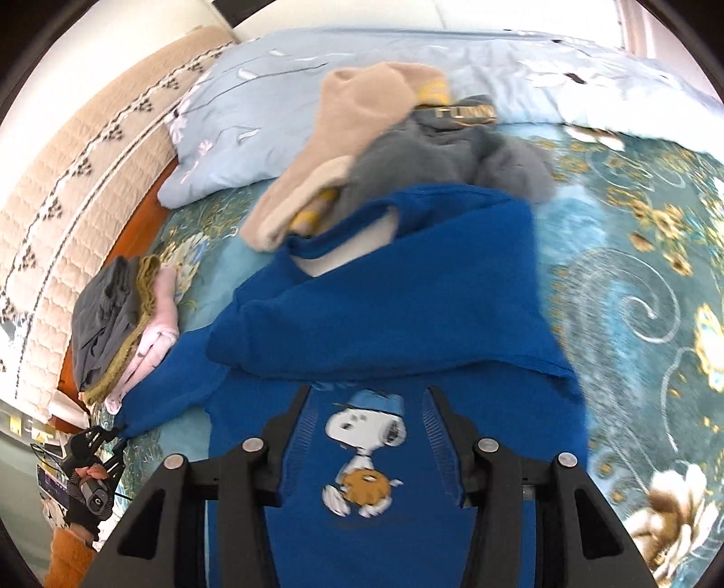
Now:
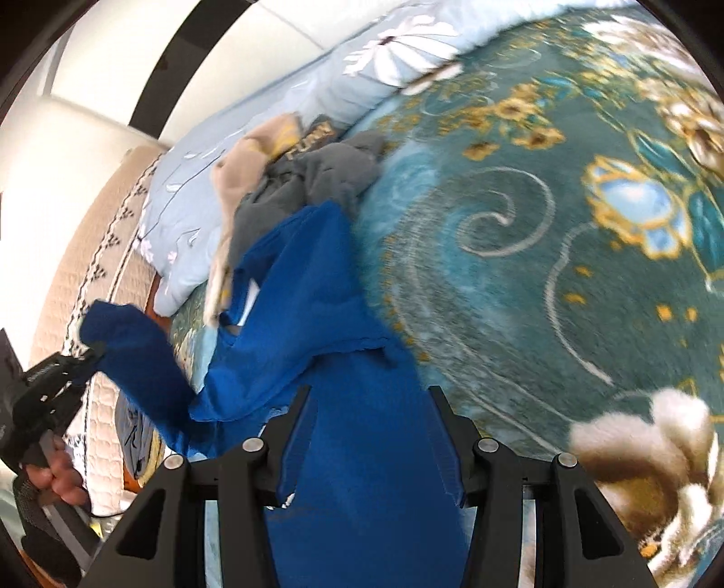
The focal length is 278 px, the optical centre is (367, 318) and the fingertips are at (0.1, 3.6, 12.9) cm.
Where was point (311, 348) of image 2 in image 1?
[491, 350]
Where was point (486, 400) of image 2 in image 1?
[616, 444]
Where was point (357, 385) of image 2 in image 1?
[528, 406]
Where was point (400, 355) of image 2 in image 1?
[577, 392]
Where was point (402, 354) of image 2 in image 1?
[577, 391]
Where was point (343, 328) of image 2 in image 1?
[536, 346]
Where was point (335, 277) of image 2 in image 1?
[530, 284]
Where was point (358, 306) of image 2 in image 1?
[544, 328]
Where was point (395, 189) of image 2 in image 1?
[567, 225]
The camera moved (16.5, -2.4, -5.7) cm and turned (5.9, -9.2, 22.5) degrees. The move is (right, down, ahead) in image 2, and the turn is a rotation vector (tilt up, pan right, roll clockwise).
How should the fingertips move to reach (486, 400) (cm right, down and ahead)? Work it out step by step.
Match in image 1: (616, 444)
Lens distortion: too large to triangulate
Depth ≈ 14.7 cm
Right of the camera ≈ 6.9 cm
Down from the camera ≈ 4.8 cm
Offset = (right, down, depth) − fingertips = (6.9, 4.8, 14.7) − (0.1, 3.6, 12.9) = (6.8, 1.2, 1.8) cm
Between the fingers? no
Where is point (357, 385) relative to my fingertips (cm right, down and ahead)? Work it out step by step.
Match in image 1: (528, 406)
Lens distortion: too large to triangulate
Depth ≈ 19.8 cm
Right of the camera = (x − centre x) × depth / focal length = (357 − 367) × 19.8 / 278 = -0.7 cm
Down from the camera = (y − centre y) × depth / focal length = (385 − 318) × 19.8 / 278 = 4.8 cm
Offset = (right, down, depth) − fingertips = (-0.7, 4.8, 19.8) − (0.1, 3.6, 12.9) = (-0.8, 1.2, 6.9) cm
Between the fingers? no
